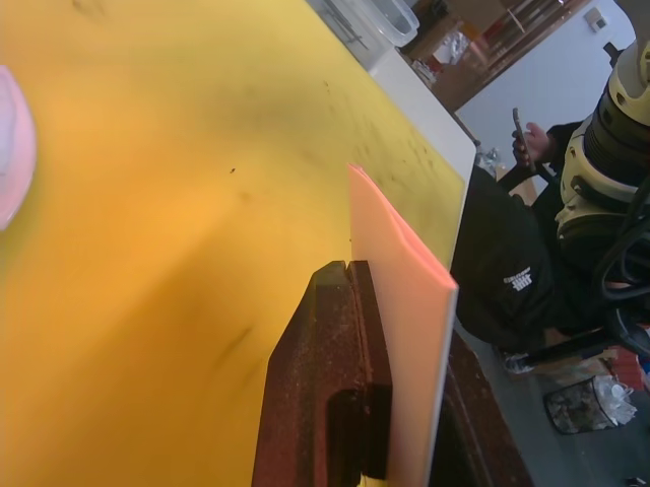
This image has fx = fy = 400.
depth of point x=68, y=415
Use metres.
0.099

Figure out whether point x=339, y=302 or point x=222, y=106 is nearer the camera.
point x=339, y=302

Farther one, point x=21, y=236 or point x=379, y=38?
point x=379, y=38

Estimate the camera's range to point x=301, y=157. Use metres.
0.231

